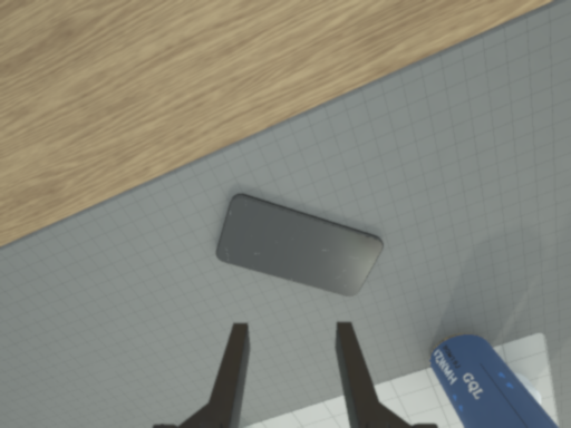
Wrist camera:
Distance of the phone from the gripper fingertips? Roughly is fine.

about 147 mm

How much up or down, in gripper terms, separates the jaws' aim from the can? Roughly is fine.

162 mm down

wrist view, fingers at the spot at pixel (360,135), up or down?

up

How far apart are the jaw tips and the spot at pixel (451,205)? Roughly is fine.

about 219 mm

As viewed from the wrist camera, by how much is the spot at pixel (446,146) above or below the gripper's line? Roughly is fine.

62 mm up

